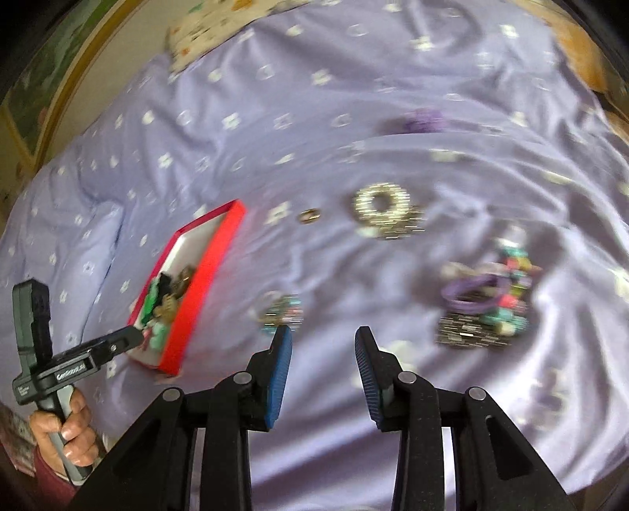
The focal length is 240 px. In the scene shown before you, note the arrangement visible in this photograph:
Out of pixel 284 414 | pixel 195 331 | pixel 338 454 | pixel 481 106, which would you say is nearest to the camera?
pixel 338 454

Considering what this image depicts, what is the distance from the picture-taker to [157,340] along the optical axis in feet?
0.885

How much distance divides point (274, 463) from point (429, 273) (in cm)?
18.8

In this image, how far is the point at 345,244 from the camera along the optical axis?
0.248m

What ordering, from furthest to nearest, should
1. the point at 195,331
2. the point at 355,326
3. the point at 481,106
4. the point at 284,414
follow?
the point at 481,106
the point at 195,331
the point at 355,326
the point at 284,414

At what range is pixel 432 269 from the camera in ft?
0.602

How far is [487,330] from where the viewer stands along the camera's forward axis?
0.434 ft

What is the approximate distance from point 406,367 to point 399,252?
10.4 cm

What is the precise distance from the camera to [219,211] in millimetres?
401

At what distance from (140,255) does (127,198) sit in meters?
0.321

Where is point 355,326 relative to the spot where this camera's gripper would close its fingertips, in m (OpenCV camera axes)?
(0.027, 0.007, 0.052)

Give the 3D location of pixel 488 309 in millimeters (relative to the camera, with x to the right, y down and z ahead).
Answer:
(116, 27, 134)

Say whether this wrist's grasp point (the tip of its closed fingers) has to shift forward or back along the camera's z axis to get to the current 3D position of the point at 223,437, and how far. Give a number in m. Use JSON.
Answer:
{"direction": "back", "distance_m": 0.079}

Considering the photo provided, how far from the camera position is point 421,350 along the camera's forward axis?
15.0cm

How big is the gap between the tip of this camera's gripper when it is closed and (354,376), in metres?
0.050

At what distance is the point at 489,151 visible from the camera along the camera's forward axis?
0.755 feet

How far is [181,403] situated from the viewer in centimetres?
6.1

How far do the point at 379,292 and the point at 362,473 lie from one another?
0.454 ft

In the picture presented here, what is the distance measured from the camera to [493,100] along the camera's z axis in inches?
11.79

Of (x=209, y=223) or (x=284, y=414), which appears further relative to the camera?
(x=209, y=223)

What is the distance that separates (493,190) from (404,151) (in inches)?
5.37

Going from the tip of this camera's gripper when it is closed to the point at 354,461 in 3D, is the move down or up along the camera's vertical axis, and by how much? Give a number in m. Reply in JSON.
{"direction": "down", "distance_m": 0.081}

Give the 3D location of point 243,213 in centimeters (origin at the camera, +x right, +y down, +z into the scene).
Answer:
(-12.5, -9.2, 38.0)

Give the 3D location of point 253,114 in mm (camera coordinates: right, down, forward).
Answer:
(-159, -375, 485)

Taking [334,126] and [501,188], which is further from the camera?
[334,126]

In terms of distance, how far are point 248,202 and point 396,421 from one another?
0.401 meters

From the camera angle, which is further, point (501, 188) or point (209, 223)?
point (209, 223)
